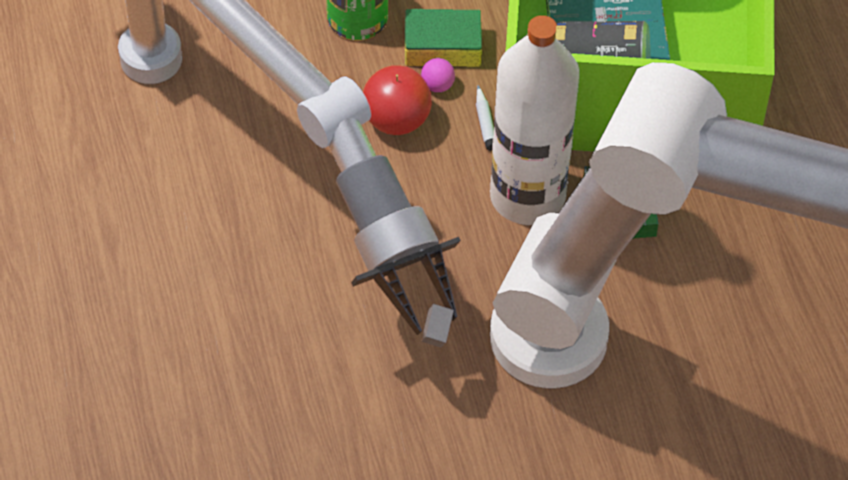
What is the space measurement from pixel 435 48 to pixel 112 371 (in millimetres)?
558

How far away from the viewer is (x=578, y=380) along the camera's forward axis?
2.80 m

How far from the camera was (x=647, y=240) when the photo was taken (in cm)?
291.4

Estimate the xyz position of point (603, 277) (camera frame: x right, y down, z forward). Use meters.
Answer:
(0.193, 0.040, 2.728)

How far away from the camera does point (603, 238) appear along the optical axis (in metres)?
2.56

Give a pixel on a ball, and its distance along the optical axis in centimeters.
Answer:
[438, 75], 299.5 centimeters

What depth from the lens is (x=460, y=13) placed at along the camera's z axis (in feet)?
9.99

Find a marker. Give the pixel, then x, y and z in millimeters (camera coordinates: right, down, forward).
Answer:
[485, 120], at (72, -141, 2987)

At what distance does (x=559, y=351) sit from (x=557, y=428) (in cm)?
8.5

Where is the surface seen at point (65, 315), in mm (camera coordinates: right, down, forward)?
(-402, 85, 2846)

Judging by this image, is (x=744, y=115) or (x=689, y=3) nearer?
(x=744, y=115)

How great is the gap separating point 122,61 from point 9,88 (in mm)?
139

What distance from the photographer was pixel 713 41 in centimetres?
307.1

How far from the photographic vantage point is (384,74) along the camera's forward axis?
2949 mm

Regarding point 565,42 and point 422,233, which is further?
point 565,42

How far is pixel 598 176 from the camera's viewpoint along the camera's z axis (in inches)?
96.52

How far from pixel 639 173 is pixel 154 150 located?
762mm

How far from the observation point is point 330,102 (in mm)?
2774
